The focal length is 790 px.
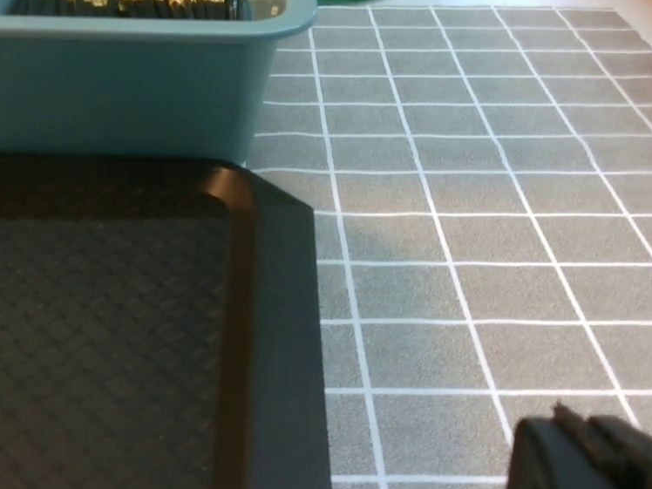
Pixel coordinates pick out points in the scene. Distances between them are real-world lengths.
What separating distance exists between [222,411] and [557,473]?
0.658ft

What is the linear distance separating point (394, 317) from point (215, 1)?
0.327m

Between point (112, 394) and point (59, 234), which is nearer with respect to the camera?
point (112, 394)

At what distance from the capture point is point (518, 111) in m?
0.492

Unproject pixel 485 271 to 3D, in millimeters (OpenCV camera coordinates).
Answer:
(72, 12, 364)

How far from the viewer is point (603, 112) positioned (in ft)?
1.629

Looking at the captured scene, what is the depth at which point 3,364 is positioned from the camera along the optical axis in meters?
0.293

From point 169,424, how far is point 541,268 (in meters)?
0.187

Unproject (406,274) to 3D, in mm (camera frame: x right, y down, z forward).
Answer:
(36, 13, 359)

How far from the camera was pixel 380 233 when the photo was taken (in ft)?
1.254

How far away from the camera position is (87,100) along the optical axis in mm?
368

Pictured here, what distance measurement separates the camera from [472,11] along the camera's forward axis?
0.618m

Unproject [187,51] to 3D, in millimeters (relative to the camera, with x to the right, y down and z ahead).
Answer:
(-61, -85, 348)

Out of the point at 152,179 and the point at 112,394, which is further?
the point at 152,179

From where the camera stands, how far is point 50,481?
254 millimetres

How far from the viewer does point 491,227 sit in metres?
0.392

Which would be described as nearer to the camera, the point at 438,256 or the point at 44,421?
the point at 44,421

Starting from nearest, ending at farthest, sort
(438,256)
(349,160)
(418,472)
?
(418,472) → (438,256) → (349,160)

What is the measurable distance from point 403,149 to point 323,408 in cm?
22.6

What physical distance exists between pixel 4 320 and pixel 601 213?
28.7 centimetres

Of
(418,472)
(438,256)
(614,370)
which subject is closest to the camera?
(418,472)

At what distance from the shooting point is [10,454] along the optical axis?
0.261 m

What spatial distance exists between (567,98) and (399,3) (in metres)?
0.178
